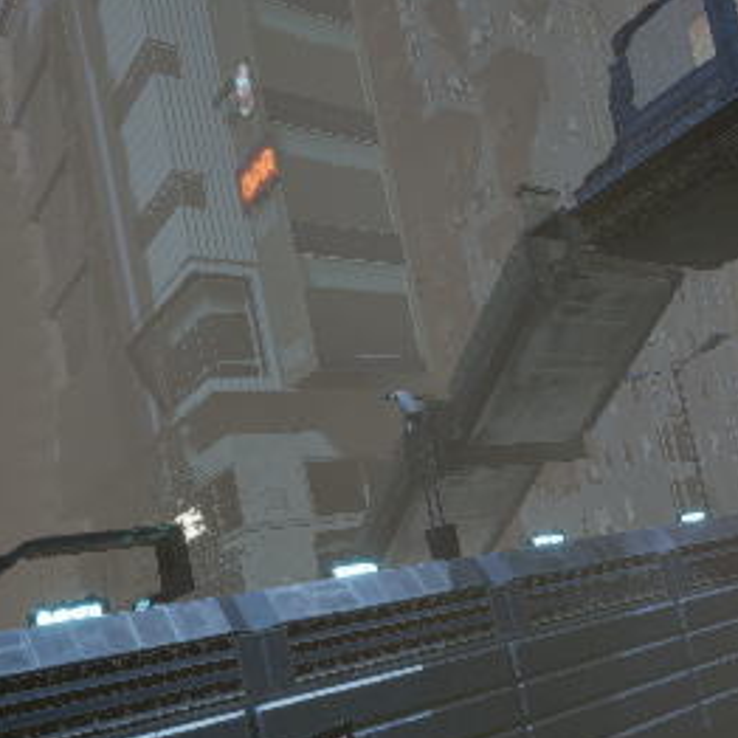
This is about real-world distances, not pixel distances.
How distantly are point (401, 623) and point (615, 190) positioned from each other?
1042 cm

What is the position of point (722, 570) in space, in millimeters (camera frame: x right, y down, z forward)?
(10451, 5915, 24832)

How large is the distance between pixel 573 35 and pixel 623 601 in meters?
39.4

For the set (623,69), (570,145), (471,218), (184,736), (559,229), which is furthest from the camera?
(471,218)

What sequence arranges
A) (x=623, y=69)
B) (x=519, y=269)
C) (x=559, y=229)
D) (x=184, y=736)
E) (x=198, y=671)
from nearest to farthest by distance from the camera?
(x=184, y=736) → (x=198, y=671) → (x=623, y=69) → (x=559, y=229) → (x=519, y=269)

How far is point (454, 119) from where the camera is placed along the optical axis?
5779 cm

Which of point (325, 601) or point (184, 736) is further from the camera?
point (325, 601)

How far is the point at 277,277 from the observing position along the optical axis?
42132mm

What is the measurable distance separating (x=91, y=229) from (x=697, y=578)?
3835 cm

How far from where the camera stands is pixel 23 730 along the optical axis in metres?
15.1

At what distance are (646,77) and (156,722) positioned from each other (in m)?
50.0

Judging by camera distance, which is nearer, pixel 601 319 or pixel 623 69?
pixel 623 69

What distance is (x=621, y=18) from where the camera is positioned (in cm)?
5617

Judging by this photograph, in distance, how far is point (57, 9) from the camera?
2160 inches

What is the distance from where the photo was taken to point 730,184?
18.3m

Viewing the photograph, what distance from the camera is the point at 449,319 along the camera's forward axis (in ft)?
200

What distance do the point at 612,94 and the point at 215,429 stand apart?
28559 mm

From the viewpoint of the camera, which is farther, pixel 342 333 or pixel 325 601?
pixel 342 333

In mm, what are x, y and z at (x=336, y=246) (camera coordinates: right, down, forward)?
(-989, -5046, 42549)

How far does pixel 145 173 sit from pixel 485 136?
69.4ft

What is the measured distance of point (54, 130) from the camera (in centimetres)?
5657

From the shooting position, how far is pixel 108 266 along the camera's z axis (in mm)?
50539

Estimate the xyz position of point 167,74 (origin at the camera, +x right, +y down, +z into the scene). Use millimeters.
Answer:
(-7989, -12222, 45235)
